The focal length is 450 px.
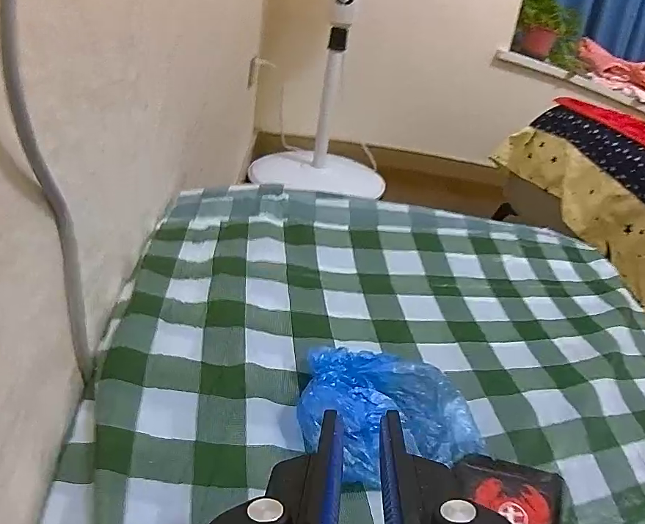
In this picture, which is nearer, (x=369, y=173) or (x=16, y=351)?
(x=16, y=351)

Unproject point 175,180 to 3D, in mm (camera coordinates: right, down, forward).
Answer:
(-157, -88, 460)

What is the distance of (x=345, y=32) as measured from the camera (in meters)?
1.078

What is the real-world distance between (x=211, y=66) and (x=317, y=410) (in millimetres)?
507

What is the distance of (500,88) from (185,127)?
49.21 inches

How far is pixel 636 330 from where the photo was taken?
34.2cm

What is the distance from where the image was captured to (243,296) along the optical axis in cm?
31.3

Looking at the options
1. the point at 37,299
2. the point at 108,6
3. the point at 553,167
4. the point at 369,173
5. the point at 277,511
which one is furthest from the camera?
the point at 369,173

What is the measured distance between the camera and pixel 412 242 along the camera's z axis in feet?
1.351

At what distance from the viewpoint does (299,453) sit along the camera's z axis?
0.708 ft

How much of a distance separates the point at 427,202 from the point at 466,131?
354 millimetres

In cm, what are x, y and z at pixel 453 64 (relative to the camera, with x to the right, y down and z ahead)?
(40.9, -65.3, 132.7)

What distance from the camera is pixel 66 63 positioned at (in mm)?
181

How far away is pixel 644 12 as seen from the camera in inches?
64.48

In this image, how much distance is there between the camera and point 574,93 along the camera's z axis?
137.0 centimetres

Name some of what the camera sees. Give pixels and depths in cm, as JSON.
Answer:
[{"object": "blue bag", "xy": [405, 389], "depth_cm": 24.5}, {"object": "packet", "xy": [516, 496], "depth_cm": 19.9}, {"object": "white standing fan", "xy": [332, 51], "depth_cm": 110.6}, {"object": "grey pipe", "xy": [67, 271], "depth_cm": 21.8}]

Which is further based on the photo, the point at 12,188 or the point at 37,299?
the point at 37,299

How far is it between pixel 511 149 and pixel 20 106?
1124 mm
